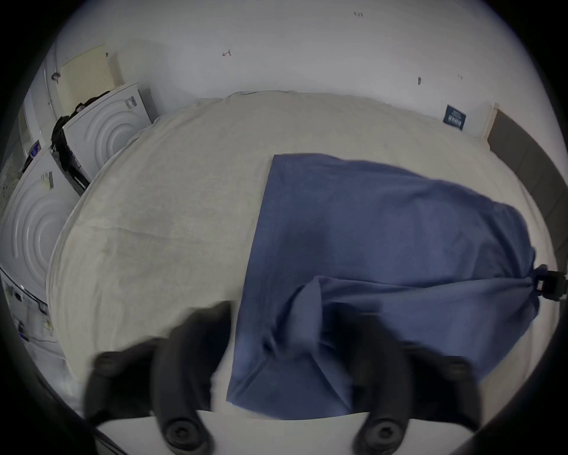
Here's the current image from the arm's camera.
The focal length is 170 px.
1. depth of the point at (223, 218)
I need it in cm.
18.3 cm.
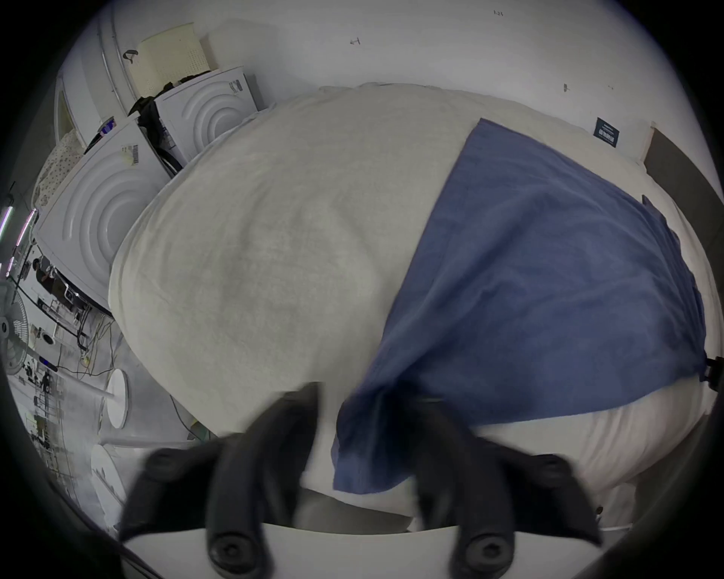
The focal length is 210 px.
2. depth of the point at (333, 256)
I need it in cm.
16.5 cm.
